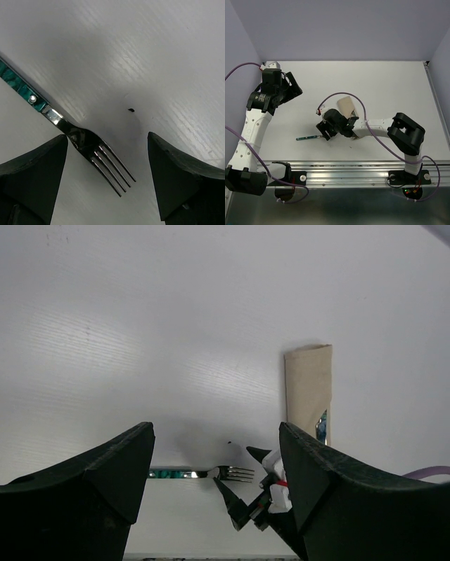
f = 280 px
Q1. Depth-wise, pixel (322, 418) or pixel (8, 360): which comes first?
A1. Pixel (8, 360)

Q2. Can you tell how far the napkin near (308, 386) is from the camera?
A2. 45.3cm

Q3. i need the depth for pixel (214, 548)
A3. 44.2cm

